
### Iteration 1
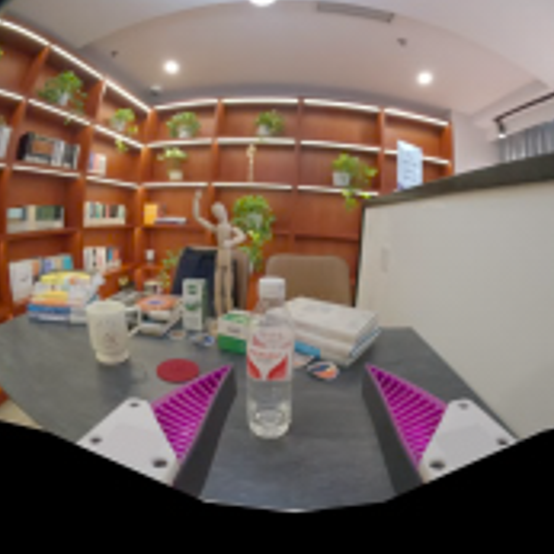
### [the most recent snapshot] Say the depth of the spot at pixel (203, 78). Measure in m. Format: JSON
{"value_m": 2.12}


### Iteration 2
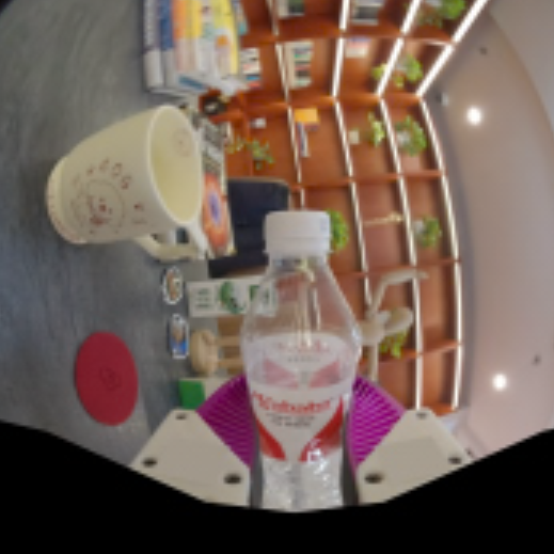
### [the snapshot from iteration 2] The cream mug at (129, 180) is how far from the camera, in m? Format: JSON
{"value_m": 0.14}

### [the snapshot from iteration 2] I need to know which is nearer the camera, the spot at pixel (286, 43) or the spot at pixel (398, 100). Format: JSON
{"value": "spot at pixel (286, 43)"}

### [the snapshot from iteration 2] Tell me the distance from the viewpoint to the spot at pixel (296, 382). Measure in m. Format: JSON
{"value_m": 0.10}

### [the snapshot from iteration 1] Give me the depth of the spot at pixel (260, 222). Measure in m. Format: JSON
{"value_m": 2.49}

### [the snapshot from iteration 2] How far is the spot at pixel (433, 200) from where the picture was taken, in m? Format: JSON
{"value_m": 2.23}

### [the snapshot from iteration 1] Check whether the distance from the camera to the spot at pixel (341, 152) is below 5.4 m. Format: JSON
{"value": true}

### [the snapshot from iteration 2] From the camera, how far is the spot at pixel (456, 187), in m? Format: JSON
{"value_m": 2.05}

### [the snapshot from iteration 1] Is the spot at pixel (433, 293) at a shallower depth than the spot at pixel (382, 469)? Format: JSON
{"value": false}

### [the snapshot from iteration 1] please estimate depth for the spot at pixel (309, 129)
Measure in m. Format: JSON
{"value_m": 2.48}

